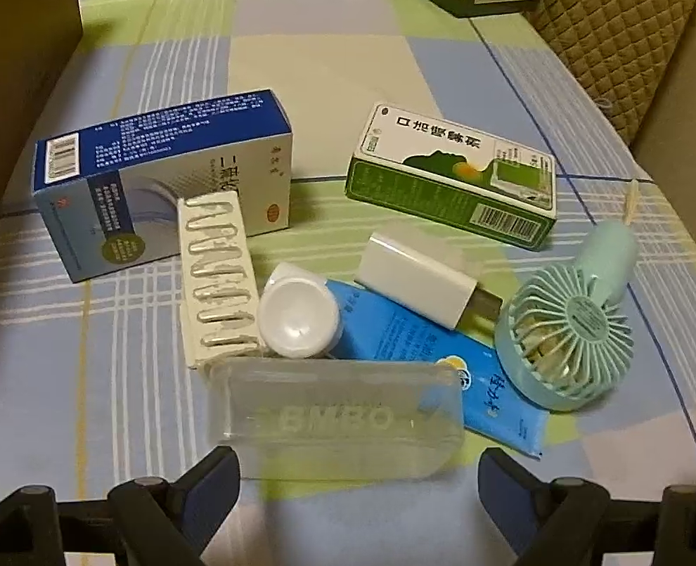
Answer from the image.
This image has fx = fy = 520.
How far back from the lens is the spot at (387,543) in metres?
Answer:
0.190 metres
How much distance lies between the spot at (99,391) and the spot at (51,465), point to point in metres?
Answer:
0.040 metres
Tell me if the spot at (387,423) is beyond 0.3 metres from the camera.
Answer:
no
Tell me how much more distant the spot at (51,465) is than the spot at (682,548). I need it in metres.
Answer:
0.128 metres
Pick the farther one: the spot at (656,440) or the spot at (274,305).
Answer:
the spot at (656,440)
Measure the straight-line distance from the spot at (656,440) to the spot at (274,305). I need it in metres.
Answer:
0.205 metres
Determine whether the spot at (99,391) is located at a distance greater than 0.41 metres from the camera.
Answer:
no
